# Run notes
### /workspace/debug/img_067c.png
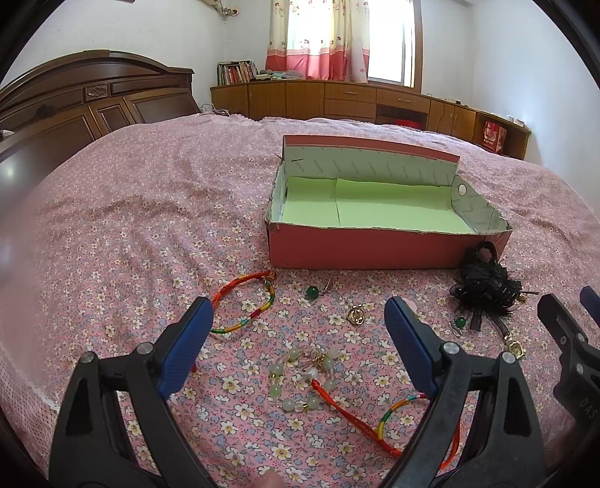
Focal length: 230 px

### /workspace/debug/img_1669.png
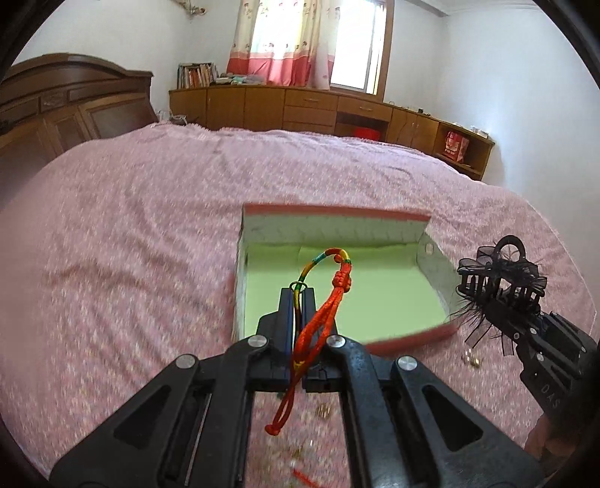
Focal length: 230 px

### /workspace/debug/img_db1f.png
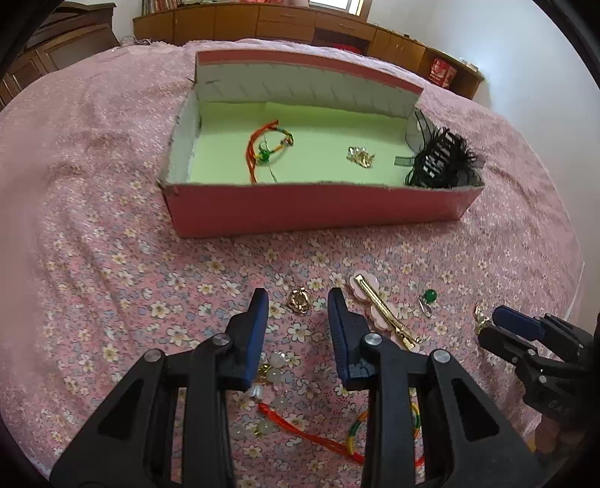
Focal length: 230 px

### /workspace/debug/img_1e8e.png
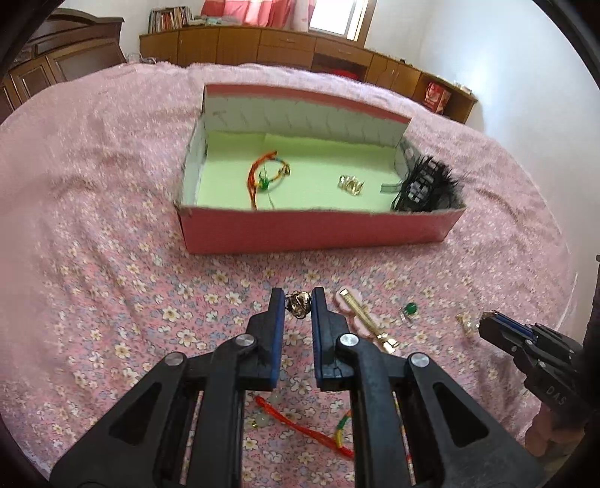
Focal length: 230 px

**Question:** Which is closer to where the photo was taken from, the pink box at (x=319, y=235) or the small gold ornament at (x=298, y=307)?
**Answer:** the small gold ornament

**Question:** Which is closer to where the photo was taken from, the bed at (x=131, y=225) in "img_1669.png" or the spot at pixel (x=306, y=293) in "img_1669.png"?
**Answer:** the spot at pixel (x=306, y=293) in "img_1669.png"

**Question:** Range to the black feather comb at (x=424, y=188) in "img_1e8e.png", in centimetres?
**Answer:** 22.4 centimetres

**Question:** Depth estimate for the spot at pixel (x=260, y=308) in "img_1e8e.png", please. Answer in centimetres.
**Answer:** 15.1 centimetres

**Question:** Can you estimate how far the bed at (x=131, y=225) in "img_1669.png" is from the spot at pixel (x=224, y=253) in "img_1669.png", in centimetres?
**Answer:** 20.5 centimetres

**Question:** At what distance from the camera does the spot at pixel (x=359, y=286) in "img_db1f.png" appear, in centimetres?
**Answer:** 14.2 centimetres

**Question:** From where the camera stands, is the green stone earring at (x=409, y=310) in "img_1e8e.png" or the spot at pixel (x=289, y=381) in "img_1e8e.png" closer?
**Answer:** the spot at pixel (x=289, y=381) in "img_1e8e.png"

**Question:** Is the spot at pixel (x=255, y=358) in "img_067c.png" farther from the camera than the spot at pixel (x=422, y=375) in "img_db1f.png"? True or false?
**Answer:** true

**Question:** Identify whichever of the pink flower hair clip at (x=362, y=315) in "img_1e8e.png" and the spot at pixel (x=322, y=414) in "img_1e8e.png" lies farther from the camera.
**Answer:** the pink flower hair clip at (x=362, y=315) in "img_1e8e.png"

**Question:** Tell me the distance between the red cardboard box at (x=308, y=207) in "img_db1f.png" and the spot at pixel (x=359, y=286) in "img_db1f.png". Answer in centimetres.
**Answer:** 6.0 centimetres

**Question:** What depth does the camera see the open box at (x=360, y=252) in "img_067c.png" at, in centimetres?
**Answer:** 19.0 centimetres

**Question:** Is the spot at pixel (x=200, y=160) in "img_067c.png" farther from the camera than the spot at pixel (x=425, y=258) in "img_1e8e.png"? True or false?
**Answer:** true

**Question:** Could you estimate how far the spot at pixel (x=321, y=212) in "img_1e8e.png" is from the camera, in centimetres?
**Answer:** 14.6 centimetres

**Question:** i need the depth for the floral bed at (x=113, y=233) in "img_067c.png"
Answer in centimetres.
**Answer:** 24.4 centimetres

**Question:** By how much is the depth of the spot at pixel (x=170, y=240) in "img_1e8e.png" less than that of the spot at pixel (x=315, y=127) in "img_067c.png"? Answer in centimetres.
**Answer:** 76.4 centimetres

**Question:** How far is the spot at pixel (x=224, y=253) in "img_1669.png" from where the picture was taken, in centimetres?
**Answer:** 32.0 centimetres

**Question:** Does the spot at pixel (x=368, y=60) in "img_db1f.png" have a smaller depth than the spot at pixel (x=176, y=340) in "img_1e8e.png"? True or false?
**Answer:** false

